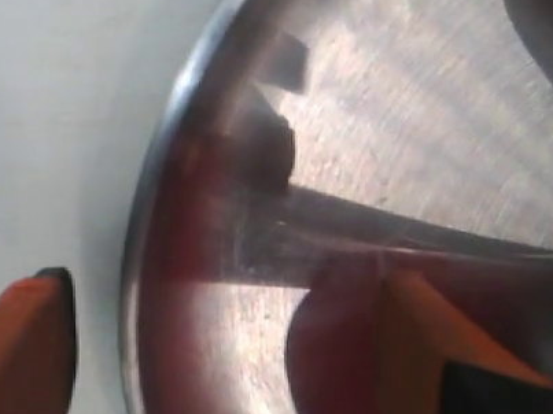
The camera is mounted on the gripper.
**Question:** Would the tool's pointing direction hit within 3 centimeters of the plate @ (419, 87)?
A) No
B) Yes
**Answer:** A

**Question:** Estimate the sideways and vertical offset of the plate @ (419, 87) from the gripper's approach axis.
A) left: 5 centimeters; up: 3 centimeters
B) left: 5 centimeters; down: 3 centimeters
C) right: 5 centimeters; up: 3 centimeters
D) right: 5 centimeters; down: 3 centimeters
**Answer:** C

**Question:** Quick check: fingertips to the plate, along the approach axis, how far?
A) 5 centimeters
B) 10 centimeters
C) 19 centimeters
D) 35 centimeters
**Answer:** A

